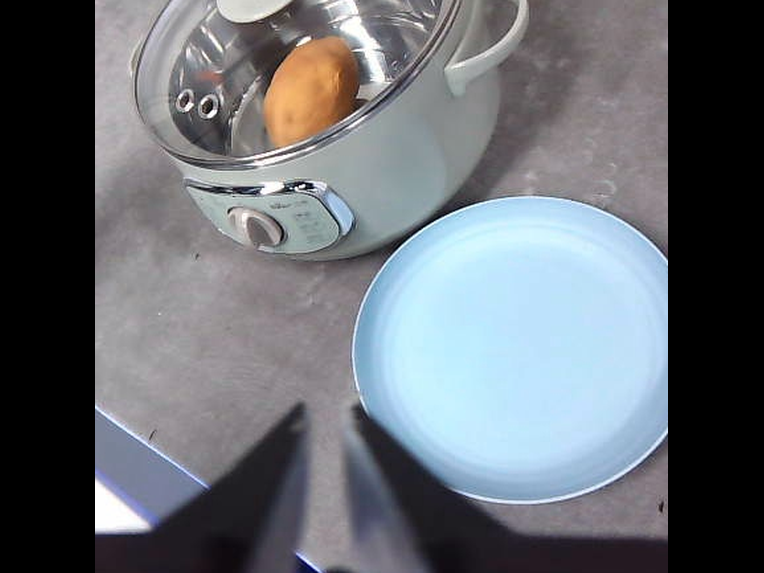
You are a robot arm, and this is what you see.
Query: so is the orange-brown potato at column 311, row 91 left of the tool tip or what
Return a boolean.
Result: true
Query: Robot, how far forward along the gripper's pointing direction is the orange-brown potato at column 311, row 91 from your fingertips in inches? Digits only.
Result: 12.8
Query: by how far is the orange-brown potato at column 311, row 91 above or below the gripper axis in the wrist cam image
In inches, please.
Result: 2.3 up
